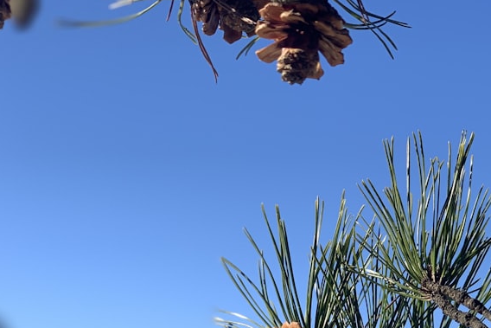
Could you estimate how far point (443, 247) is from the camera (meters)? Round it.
0.52 meters

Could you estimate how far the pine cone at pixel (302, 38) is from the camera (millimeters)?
516 millimeters

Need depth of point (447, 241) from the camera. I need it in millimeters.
521 millimeters

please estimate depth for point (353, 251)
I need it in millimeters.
558 millimeters

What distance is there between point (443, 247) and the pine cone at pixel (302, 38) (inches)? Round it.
5 inches

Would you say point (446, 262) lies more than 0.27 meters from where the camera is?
Yes

